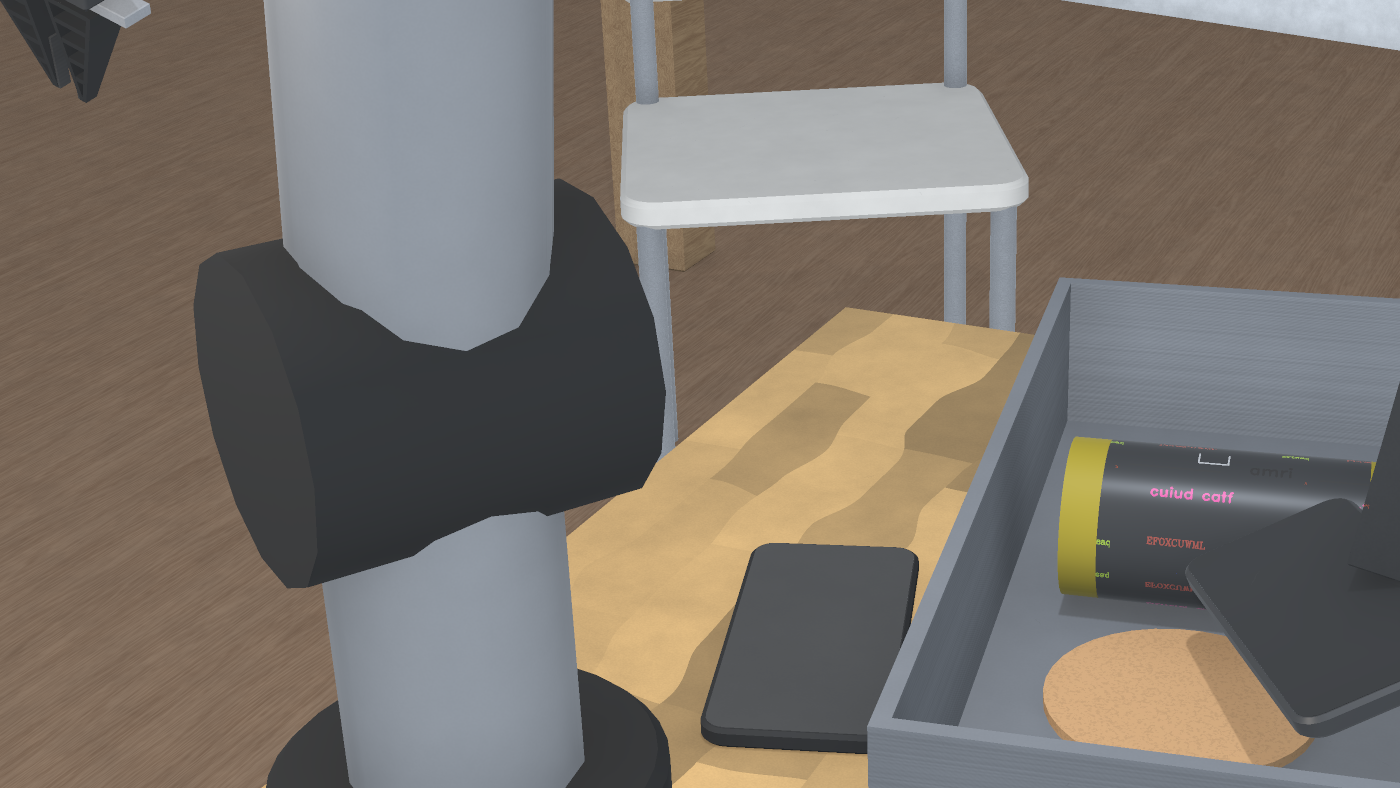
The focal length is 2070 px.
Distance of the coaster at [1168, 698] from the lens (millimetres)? 775 mm
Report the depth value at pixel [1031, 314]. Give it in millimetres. 3081 mm
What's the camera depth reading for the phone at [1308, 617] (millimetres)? 718 mm
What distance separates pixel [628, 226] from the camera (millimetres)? 3330 mm
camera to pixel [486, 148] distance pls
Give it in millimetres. 577 mm
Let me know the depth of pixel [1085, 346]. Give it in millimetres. 995 mm
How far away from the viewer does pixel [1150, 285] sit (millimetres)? 976 mm
